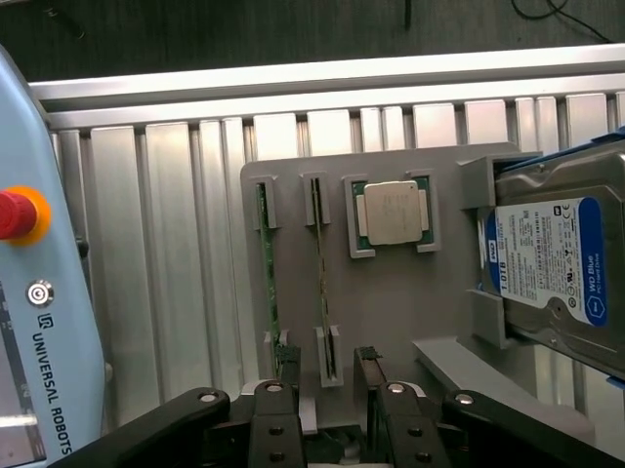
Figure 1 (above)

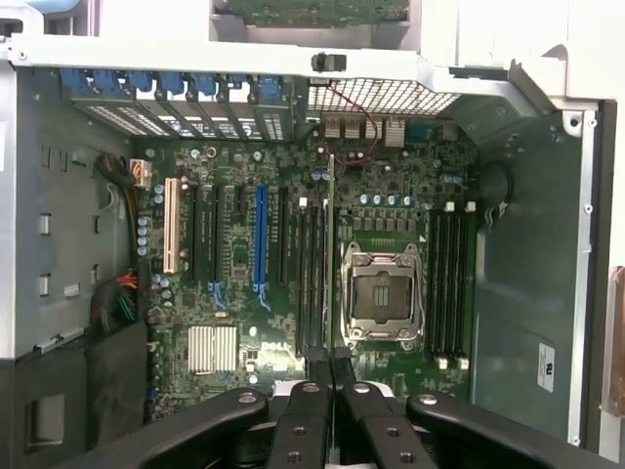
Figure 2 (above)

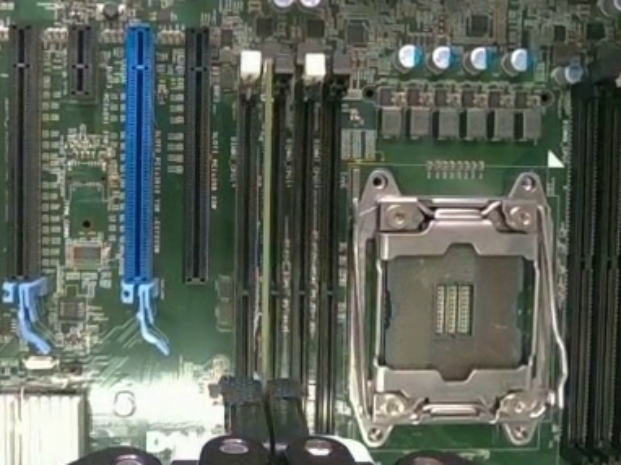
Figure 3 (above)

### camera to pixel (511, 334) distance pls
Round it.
25 cm

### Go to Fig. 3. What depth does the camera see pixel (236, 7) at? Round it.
23 cm

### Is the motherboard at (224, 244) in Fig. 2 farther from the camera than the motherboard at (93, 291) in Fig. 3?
yes

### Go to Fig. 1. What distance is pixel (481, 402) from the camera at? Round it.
10 cm

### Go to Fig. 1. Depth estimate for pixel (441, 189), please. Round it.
28 cm

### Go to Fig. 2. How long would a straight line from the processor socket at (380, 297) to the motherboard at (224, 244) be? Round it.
16 cm

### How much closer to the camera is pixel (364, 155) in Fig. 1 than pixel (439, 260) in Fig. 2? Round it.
9 cm

